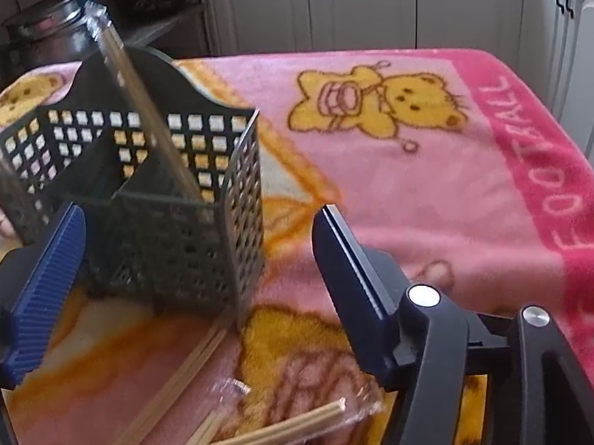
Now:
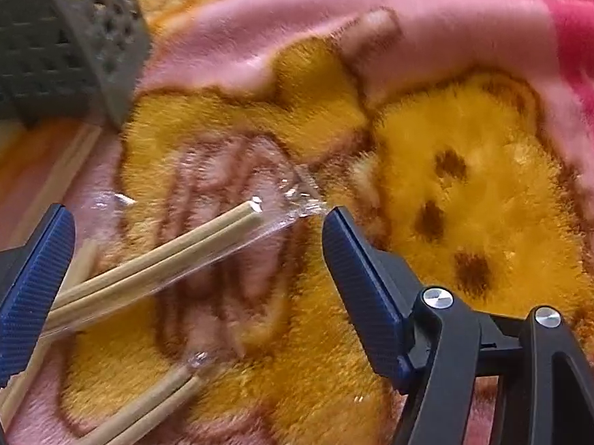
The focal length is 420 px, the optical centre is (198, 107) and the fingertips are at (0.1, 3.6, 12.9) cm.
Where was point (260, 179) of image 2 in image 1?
[343, 384]
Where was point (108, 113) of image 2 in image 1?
[235, 321]
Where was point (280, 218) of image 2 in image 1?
[355, 412]
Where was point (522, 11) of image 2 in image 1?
[542, 265]
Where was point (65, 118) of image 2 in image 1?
[194, 316]
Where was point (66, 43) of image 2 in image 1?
[221, 269]
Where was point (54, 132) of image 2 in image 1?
[183, 325]
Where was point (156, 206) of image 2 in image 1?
[267, 394]
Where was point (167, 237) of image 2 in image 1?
[274, 417]
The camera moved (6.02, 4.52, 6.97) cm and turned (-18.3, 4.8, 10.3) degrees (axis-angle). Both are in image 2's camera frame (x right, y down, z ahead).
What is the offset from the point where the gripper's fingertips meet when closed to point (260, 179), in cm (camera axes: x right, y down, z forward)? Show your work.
Same point in image 1: (343, 384)
Lens distortion: too large to triangulate
Depth by eye ≈ 16.2 cm
Right of the camera = (x - centre x) × depth / focal length = (260 - 198) × 16.2 / 420 = 2.4 cm
Down from the camera = (y - centre y) × depth / focal length = (179 - 107) × 16.2 / 420 = 2.8 cm
From the fingertips = (right, down, depth) - fingertips = (2.4, 2.8, 16.2) - (0.1, 3.6, 12.9) = (2.3, -0.8, 3.3) cm
Between the fingers? no
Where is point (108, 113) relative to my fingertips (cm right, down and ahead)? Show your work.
Same point in image 1: (235, 321)
Lens distortion: too large to triangulate
Depth by eye ≈ 19.4 cm
Right of the camera = (x - centre x) × depth / focal length = (108 - 198) × 19.4 / 420 = -4.2 cm
Down from the camera = (y - centre y) × depth / focal length = (113 - 107) × 19.4 / 420 = 0.3 cm
From the fingertips = (right, down, depth) - fingertips = (-4.2, 0.3, 19.4) - (0.1, 3.6, 12.9) = (-4.3, -3.3, 6.5) cm
Between the fingers? no
